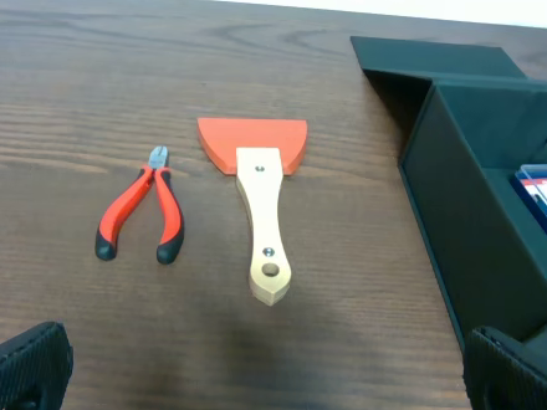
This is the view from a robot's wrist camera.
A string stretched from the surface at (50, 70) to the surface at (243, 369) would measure 35.1 cm.
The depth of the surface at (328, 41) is 49.0 cm.
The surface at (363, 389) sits 21.7 cm from the camera.
